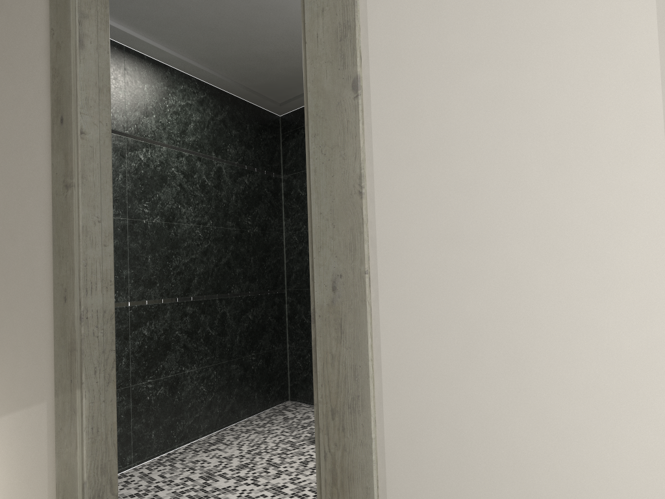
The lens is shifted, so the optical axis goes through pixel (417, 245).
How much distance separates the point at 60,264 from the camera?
2.24 metres

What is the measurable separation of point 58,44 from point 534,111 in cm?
198

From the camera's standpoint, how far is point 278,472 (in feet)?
11.4

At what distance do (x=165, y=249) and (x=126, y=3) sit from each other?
1.63 metres

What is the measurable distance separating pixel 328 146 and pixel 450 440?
0.87 meters

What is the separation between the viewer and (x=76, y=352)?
2173 millimetres

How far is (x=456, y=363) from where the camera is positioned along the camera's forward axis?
4.84ft

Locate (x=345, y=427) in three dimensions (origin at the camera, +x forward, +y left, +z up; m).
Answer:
(1.57, 0.20, -0.51)

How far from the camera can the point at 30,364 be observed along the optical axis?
2344 mm

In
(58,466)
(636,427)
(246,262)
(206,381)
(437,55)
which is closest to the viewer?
(636,427)

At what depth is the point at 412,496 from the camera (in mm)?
1501

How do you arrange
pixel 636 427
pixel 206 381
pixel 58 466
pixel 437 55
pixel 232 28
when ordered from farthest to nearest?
pixel 206 381 > pixel 232 28 > pixel 58 466 > pixel 437 55 > pixel 636 427

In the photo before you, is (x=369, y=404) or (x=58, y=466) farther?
(x=58, y=466)

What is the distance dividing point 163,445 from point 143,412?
32 cm

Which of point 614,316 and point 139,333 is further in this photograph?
point 139,333

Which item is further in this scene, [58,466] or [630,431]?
[58,466]

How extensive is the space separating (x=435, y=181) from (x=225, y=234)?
3614 mm

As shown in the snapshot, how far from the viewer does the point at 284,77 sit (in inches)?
183

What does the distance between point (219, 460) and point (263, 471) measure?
0.44 metres

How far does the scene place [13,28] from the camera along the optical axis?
246 cm

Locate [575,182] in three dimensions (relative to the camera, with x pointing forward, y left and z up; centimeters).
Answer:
(140, -39, 15)

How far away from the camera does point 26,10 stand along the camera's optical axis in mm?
2415

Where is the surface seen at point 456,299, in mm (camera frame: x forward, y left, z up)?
(1480, -101, -141)
